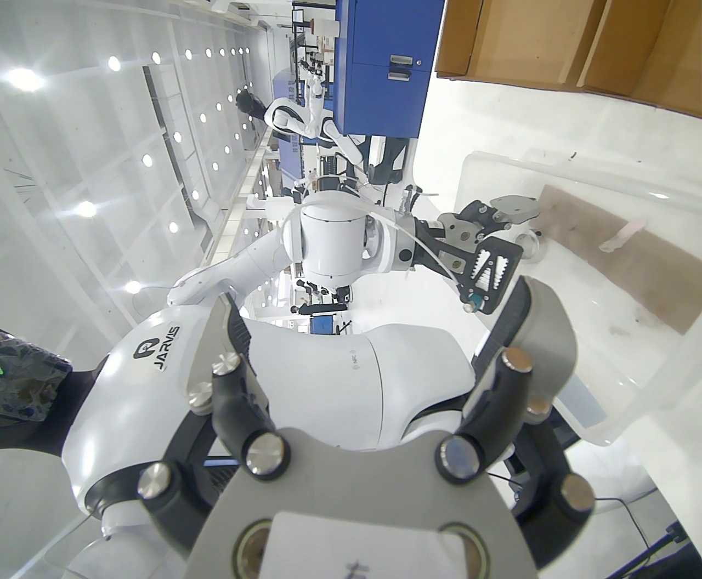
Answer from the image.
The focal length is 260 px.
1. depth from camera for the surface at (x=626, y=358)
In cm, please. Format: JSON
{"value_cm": 26.3}
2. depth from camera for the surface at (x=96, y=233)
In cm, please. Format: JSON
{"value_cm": 344.5}
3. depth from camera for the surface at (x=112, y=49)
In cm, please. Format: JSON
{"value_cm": 342.0}
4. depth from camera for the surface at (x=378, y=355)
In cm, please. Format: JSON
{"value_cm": 48.3}
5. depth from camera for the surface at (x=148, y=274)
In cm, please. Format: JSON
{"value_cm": 429.0}
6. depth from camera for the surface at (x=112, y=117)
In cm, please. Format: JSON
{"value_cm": 358.1}
